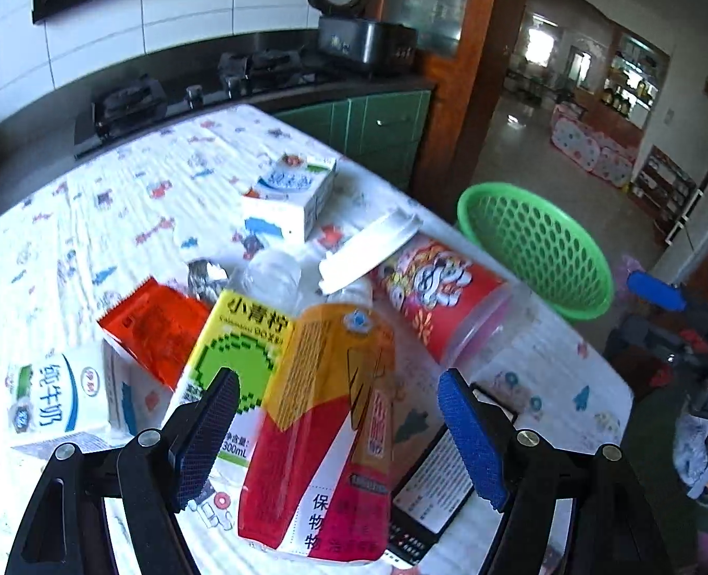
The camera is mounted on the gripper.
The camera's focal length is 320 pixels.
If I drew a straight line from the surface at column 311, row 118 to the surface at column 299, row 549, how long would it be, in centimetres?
Just about 84.9 centimetres.
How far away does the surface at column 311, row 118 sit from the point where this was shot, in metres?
That's 0.744 metres.
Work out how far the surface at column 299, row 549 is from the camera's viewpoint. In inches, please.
I'd say 3.6 inches.
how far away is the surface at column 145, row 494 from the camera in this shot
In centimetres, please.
Close to 4.8 centimetres.
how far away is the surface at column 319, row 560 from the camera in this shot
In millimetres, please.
94 millimetres, roughly.
